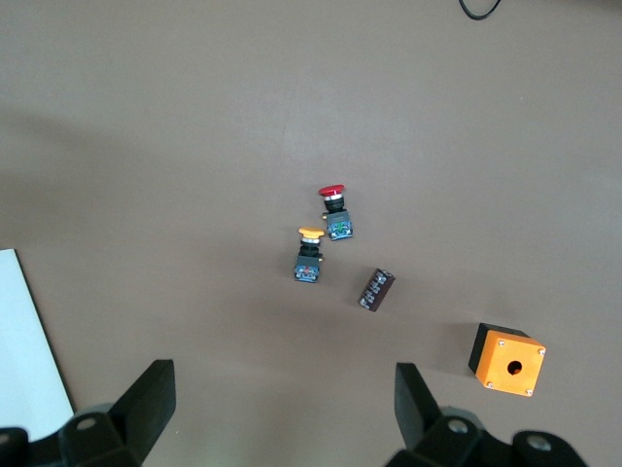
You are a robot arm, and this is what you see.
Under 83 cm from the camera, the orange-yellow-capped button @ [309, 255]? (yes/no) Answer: Yes.
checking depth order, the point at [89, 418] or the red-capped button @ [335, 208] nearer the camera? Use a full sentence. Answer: Looking at the point at [89, 418] and the red-capped button @ [335, 208], the camera sits closer to the point at [89, 418].
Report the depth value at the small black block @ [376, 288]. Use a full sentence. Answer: Looking through the camera, the small black block @ [376, 288] is about 56.6 cm away.
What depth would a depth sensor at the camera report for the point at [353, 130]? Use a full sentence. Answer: The range from the camera to the point at [353, 130] is 56.3 cm.
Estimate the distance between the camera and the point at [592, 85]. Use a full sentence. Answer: The camera sees the point at [592, 85] at a depth of 54.6 cm.
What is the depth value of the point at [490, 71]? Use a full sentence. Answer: The z-distance from the camera to the point at [490, 71] is 54.6 cm.
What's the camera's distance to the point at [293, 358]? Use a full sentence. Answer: Judging by eye, the point at [293, 358] is 61.5 cm from the camera.
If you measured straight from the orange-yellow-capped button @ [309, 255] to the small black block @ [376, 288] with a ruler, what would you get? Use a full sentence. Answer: The distance of the orange-yellow-capped button @ [309, 255] from the small black block @ [376, 288] is about 11.2 cm.
